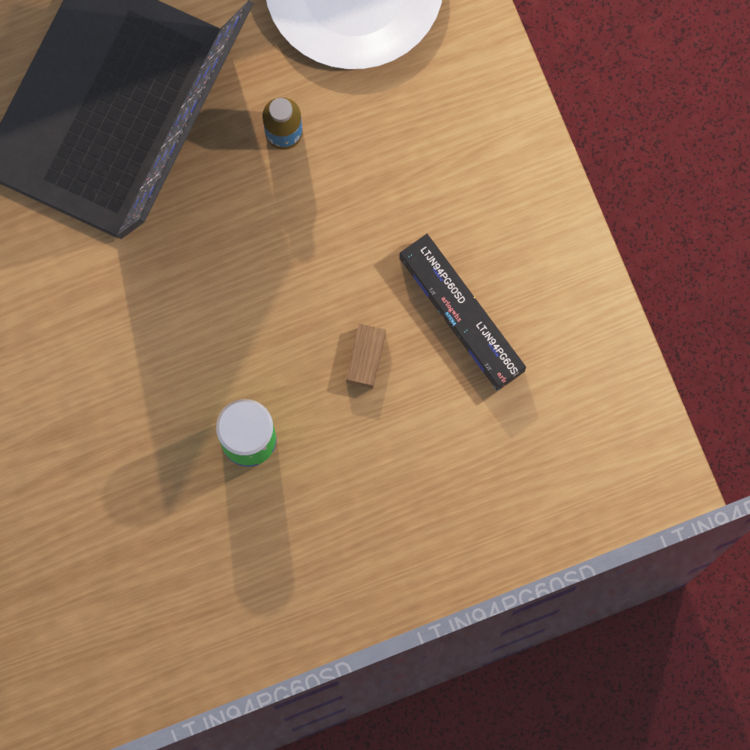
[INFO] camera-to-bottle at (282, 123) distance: 347 cm
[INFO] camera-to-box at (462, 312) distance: 349 cm
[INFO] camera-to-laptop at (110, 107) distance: 357 cm
